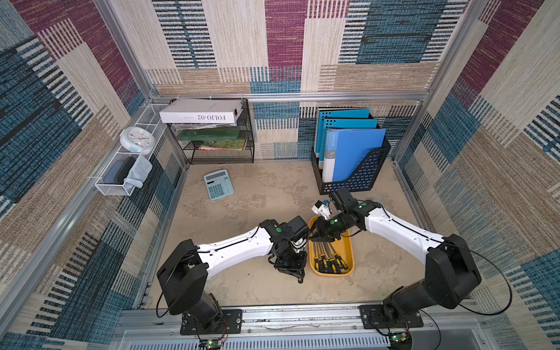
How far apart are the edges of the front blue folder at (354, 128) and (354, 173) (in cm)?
19.9
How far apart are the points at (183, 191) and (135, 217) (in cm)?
28.4
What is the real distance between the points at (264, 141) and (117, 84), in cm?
63.5
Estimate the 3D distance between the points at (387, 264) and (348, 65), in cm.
80.0
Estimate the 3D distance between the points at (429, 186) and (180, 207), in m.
1.16
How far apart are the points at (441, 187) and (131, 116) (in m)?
1.28
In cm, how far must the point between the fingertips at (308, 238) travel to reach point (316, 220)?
8.7
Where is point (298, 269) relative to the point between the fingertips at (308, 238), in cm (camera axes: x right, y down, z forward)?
-4.5, 5.7, -14.1
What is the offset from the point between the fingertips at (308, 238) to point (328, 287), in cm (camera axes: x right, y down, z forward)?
7.7, 18.8, 1.8
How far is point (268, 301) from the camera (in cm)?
79.4
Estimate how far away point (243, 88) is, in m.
0.94
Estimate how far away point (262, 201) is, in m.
1.06
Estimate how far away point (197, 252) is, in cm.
45.8
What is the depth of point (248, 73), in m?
0.89
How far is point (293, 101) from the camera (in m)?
1.00
